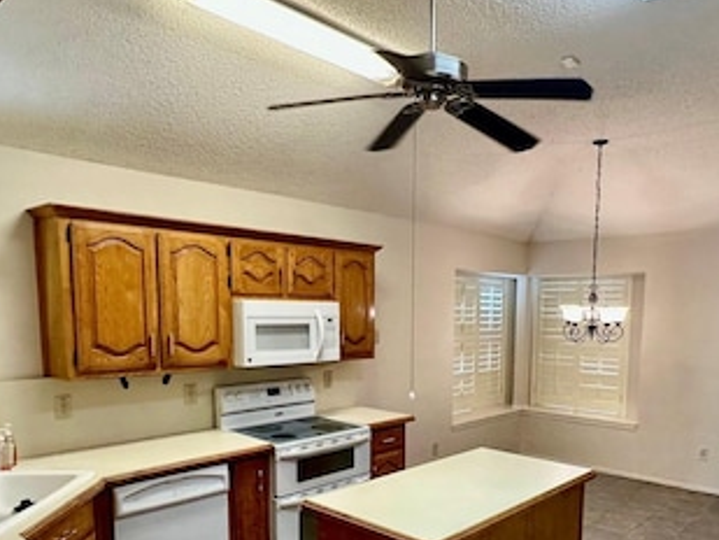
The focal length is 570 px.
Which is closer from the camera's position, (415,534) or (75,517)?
(415,534)

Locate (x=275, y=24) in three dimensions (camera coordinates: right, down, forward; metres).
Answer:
(-0.27, -0.82, 2.26)

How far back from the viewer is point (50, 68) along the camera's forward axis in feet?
9.17

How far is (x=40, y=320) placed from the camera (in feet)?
10.6

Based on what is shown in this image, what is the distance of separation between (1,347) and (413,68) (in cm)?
250

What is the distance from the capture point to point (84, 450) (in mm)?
3228

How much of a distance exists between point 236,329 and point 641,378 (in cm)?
396

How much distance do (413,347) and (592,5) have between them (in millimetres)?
3219

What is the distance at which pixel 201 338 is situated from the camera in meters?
3.43

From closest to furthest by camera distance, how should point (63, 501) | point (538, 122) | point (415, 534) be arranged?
point (415, 534)
point (63, 501)
point (538, 122)

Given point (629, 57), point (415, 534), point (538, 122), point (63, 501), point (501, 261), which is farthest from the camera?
point (501, 261)

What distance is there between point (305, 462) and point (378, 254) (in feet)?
6.60

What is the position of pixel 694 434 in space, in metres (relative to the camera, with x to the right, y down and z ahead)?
(3.16, 1.55, 4.87)

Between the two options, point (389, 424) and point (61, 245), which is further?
point (389, 424)

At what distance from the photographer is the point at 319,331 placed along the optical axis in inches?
153

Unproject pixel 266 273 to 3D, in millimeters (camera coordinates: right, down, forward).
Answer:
(-556, 73, 3753)

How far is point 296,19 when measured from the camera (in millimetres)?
2167

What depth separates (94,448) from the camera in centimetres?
327

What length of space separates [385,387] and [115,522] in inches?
101

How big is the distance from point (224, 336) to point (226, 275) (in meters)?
0.36

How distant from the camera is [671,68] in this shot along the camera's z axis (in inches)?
114

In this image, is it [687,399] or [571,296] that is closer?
[687,399]

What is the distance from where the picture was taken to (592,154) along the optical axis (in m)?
4.32
